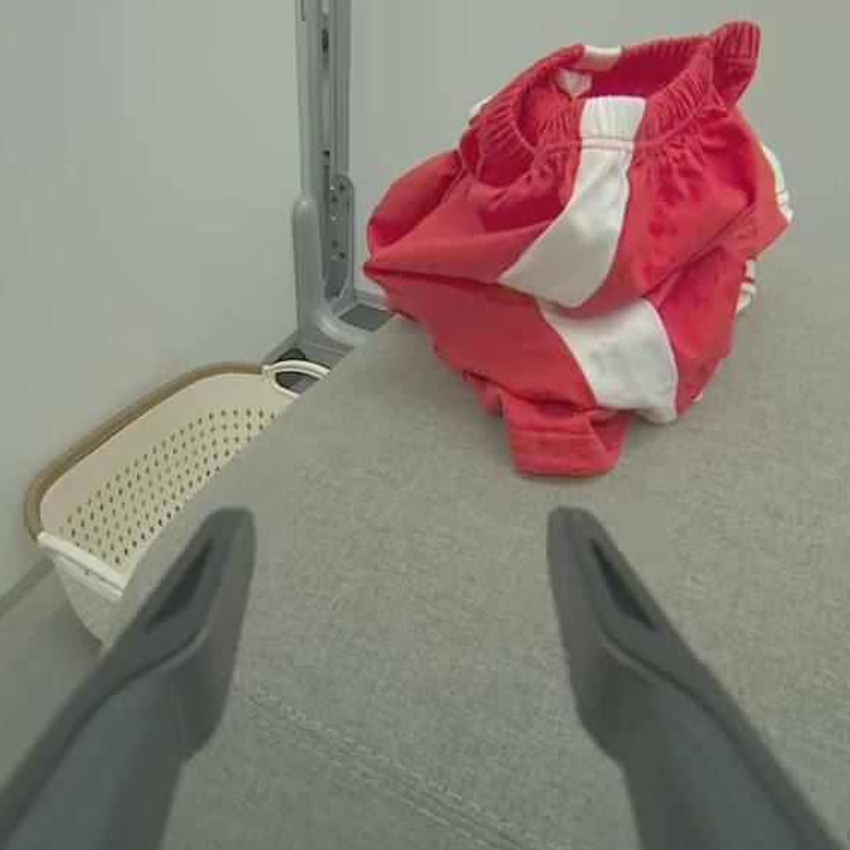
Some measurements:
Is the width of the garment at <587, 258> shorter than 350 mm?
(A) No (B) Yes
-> B
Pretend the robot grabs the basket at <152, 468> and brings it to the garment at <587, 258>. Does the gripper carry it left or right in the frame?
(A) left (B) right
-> B
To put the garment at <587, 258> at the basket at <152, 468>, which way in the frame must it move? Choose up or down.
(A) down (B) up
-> A
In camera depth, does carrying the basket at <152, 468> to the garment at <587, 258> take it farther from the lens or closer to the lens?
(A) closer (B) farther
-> A
